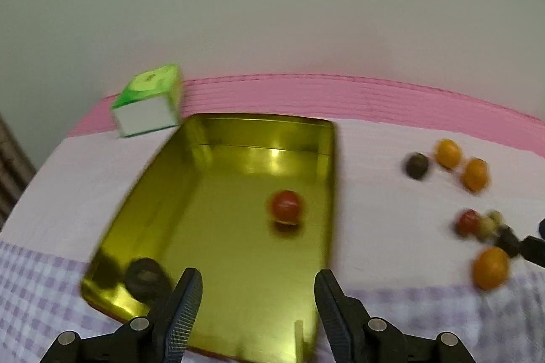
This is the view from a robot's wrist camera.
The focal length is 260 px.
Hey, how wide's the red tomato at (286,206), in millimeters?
Approx. 28 millimeters
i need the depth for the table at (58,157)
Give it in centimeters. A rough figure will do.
Approx. 37 centimeters
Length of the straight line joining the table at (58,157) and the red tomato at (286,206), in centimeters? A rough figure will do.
Approx. 43 centimeters
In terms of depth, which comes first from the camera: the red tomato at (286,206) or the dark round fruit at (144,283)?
The dark round fruit
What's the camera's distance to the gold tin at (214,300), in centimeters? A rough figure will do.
Approx. 20 centimeters
